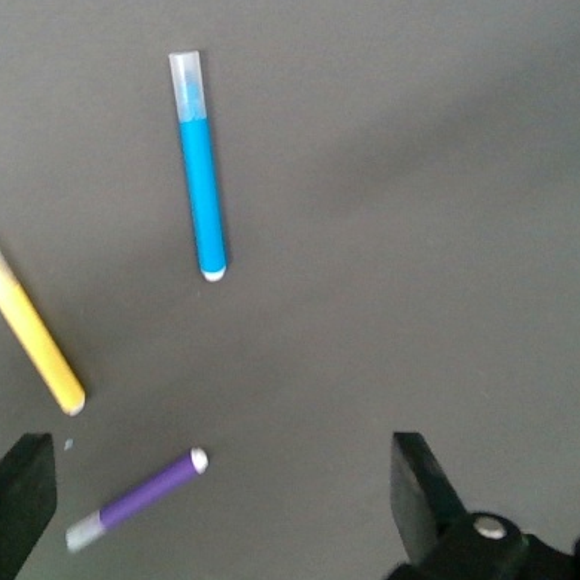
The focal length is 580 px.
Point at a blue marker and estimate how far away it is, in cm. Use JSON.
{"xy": [183, 63], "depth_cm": 30.8}
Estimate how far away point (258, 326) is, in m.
0.385
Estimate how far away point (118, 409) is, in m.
0.405
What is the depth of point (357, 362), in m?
0.405
